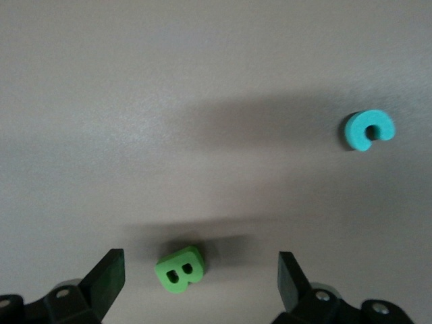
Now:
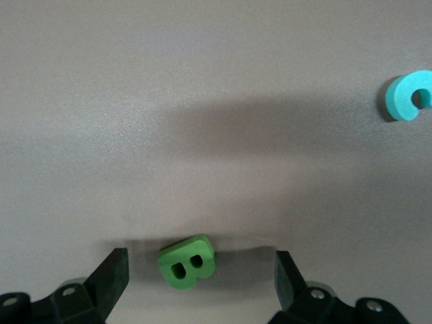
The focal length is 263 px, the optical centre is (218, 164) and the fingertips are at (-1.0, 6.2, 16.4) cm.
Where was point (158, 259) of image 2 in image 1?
[155, 266]
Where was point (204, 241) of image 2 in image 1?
[194, 253]
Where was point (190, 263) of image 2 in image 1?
[182, 270]
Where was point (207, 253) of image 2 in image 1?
[196, 262]
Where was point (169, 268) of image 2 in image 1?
[165, 274]
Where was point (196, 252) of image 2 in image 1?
[187, 261]
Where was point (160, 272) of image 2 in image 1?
[156, 276]
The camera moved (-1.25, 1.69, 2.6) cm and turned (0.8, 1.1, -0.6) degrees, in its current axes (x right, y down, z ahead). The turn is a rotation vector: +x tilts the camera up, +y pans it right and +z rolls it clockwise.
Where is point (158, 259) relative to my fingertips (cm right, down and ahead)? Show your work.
Match in image 1: (155, 266)
Lens distortion: small
Corrected for the turn = (155, 266) rotated by (-0.8, -1.1, 0.6) degrees = (148, 270)
Disparity in y = 270 − 259 = 11 px
Pixels from centre = 270 − 164 = 106 px
Depth = (focal length × move down − pixels from centre × move ahead) / disparity = (263 × 1.69 − 106 × 2.6) / 11 = (444.47 − 275.6) / 11 = 168.87 / 11 = 15.4 cm
Right of the camera = (x − centre x) × depth / focal length = (158 − 218) × 15.4 / 263 = -3.5 cm
Down from the camera = (y − centre y) × depth / focal length = (259 − 164) × 15.4 / 263 = 5.6 cm
Offset = (right, down, depth) − fingertips = (-3.5, 5.6, 15.4) − (-1.0, 6.2, 16.4) = (-2.5, -0.6, -1.0) cm
Is that point where the fingertips would close? maybe
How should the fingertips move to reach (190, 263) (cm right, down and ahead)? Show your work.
Match in image 1: (182, 270)
Lens distortion: small
Corrected for the turn = (182, 270) rotated by (-0.8, -1.1, 0.6) degrees = (175, 274)
Disparity in x = 175 − 190 = -15 px
Pixels from centre = 175 − 218 = -43 px
Depth = (focal length × move right − pixels from centre × move ahead) / disparity = (263 × (-1.25) − (-43) × 2.6) / (-15) = (-328.75 − (-111.8)) / (-15) = -216.95 / (-15) = 14.5 cm
Right of the camera = (x − centre x) × depth / focal length = (190 − 218) × 14.5 / 263 = -1.5 cm
Down from the camera = (y − centre y) × depth / focal length = (263 − 164) × 14.5 / 263 = 5.5 cm
Offset = (right, down, depth) − fingertips = (-1.5, 5.5, 14.5) − (-1.0, 6.2, 16.4) = (-0.5, -0.7, -1.9) cm
Is that point where the fingertips would close? yes
